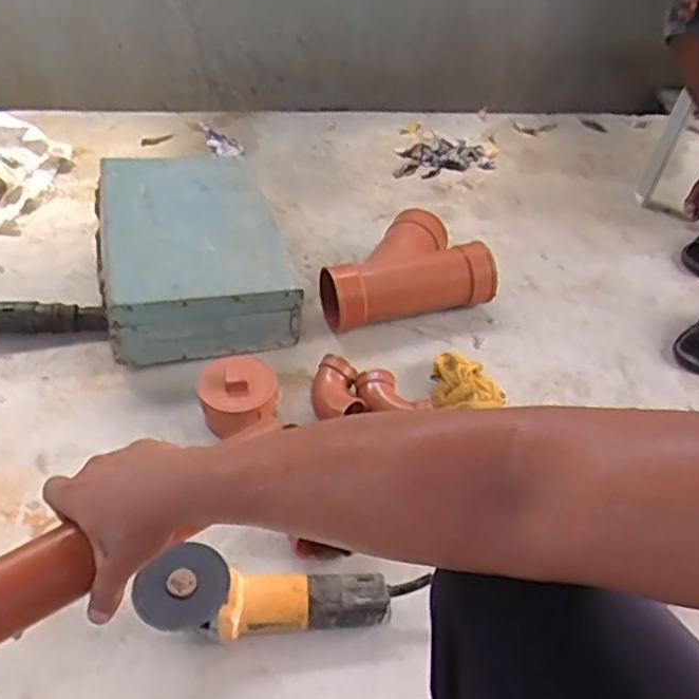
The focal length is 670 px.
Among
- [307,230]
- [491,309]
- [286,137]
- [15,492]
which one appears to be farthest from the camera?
[286,137]

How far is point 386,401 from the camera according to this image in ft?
3.143

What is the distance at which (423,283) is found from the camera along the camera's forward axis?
3.600 feet

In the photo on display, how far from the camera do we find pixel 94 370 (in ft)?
3.474

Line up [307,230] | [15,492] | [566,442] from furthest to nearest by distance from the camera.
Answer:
[307,230], [15,492], [566,442]

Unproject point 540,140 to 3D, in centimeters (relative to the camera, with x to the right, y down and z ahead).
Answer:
(42.0, -45.9, 145.5)

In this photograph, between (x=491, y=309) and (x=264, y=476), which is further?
(x=491, y=309)

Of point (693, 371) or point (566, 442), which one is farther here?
point (693, 371)

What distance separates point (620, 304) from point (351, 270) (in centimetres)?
47.9

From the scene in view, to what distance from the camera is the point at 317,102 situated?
1.946 m

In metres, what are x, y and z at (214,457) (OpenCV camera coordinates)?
(-0.088, 0.071, 0.439)

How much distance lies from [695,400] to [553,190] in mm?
556

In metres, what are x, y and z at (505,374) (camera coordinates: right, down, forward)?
(0.246, 0.039, 1.049)

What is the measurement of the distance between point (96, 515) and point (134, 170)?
91.4 centimetres

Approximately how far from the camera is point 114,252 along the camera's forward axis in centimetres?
103.0

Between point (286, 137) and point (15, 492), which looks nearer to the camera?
point (15, 492)

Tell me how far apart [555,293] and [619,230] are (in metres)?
0.199

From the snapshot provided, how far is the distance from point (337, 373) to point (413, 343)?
0.598ft

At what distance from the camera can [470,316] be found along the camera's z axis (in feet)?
3.690

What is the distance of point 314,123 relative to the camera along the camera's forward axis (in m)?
1.592

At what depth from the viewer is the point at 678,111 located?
1.080m

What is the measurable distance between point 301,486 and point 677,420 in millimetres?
208

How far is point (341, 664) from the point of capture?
2.400ft
